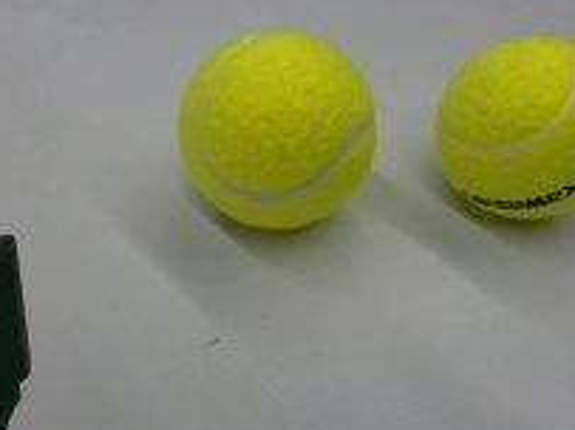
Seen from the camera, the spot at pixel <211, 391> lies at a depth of 17.4 cm.
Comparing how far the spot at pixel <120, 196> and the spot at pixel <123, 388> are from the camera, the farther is the spot at pixel <120, 196>.
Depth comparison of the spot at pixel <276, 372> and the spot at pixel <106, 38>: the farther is the spot at pixel <106, 38>.
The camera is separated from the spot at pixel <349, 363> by 18.7 cm.
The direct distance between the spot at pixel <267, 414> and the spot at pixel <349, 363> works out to 3.1 cm.
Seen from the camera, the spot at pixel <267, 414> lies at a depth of 17.1 cm.
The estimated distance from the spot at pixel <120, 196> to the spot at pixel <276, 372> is 9.1 cm.
